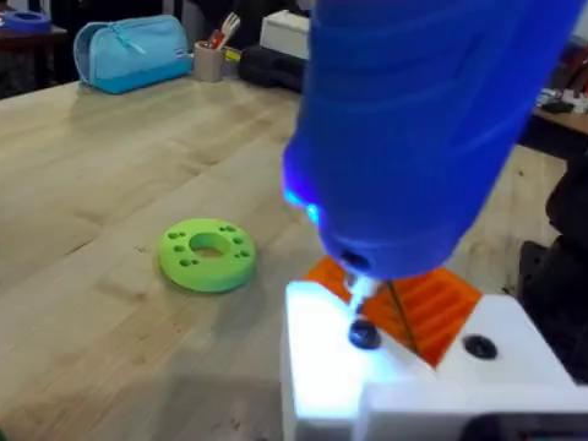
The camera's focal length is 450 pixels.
The extra depth of the surface at (74,322) over the surface at (28,391) is five centimetres.
Between the surface at (448,233) and the surface at (239,183), the nearer to the camera turns out to be the surface at (448,233).
The photo places the surface at (254,346) at a depth of thirty-six centimetres.
The depth at the surface at (218,151) is sixty-two centimetres.
The surface at (448,233) lies at a distance from the surface at (222,179) of about forty-five centimetres.
Relative to the camera, the surface at (222,179) sits at a depth of fifty-six centimetres.
The Euclidean distance from the surface at (254,346) to the surface at (239,183) measures twenty-five centimetres.
